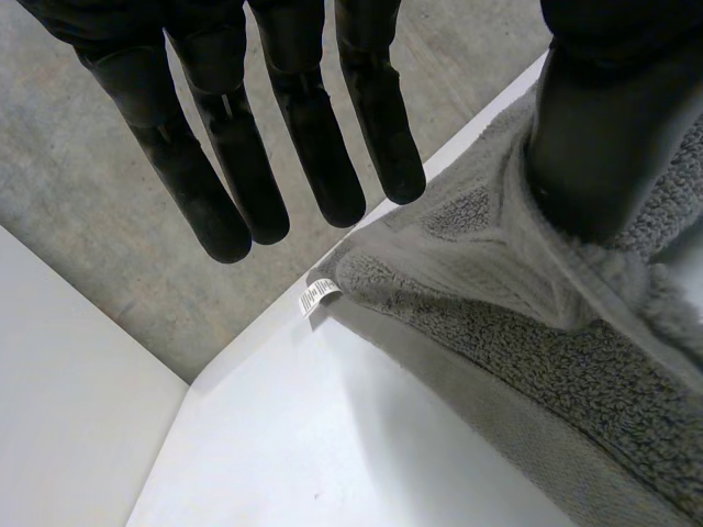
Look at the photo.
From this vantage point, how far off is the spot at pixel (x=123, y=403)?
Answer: 0.484 m
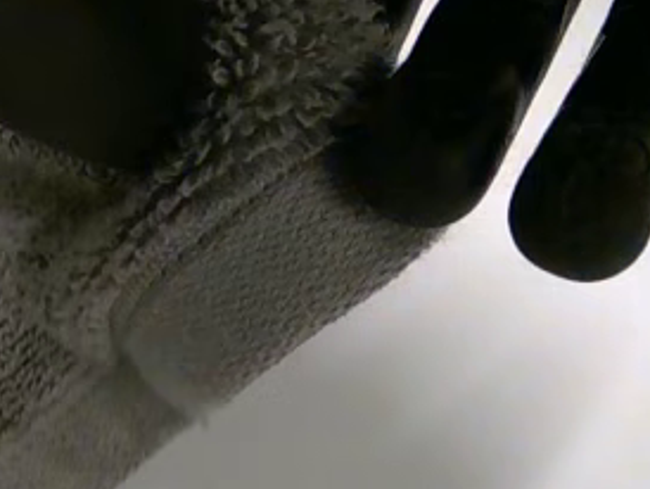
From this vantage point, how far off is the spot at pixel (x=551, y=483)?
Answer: 0.204 m
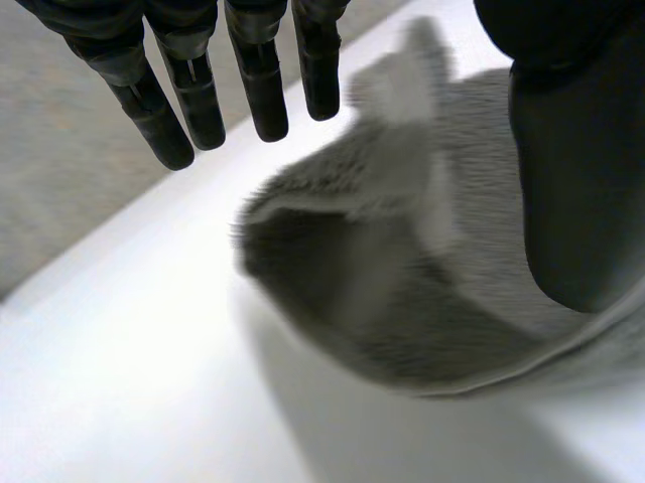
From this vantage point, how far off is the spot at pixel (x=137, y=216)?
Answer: 0.563 m
